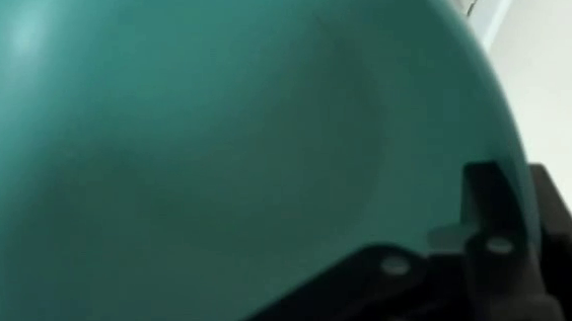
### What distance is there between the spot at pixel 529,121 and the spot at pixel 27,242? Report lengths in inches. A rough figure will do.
Around 16 inches.

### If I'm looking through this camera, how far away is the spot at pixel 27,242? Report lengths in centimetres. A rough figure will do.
23 centimetres from the camera.

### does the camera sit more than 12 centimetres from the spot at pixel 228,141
yep

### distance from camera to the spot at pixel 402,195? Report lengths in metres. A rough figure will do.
0.20 metres or so.

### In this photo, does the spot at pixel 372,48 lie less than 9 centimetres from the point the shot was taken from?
nope

